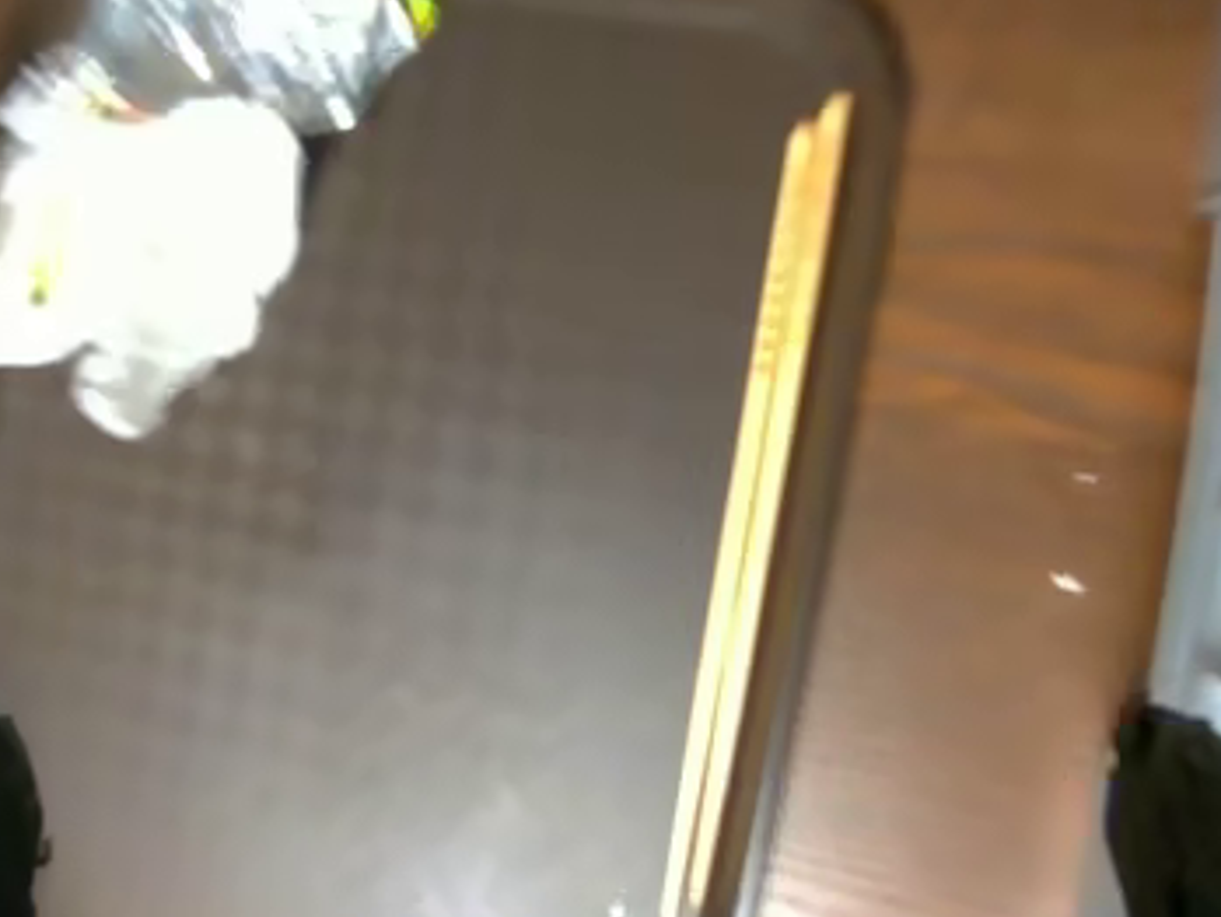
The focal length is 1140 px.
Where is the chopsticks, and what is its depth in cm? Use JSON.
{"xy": [764, 505], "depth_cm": 33.2}
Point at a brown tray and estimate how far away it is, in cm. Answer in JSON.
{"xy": [386, 579], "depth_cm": 36.0}
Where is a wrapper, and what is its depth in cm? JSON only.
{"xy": [246, 1], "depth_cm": 34.4}
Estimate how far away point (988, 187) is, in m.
0.32
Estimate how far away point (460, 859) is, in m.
0.36
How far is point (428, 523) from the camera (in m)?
0.36
